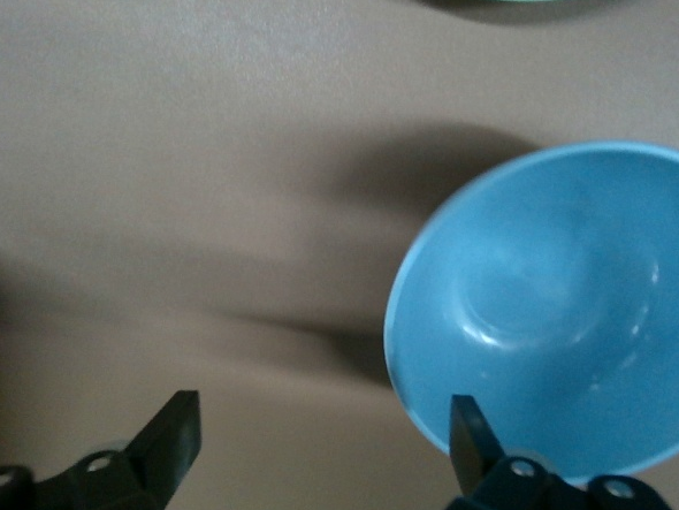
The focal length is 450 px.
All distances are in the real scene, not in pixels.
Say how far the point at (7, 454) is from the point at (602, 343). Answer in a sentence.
In the real scene, the point at (7, 454) and the point at (602, 343) are separated by 32.1 cm, point to point.
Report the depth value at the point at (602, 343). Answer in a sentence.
Along the camera's viewing axis, the point at (602, 343) is 19.4 cm out.
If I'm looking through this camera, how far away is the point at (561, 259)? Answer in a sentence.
The distance from the camera to the point at (561, 259) is 19.0 cm.
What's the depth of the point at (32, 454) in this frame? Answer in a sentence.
The point at (32, 454) appears at a camera distance of 25.8 cm.
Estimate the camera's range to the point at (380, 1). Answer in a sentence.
The point at (380, 1) lies at roughly 17.5 cm from the camera.
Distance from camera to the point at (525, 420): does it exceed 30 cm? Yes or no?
no
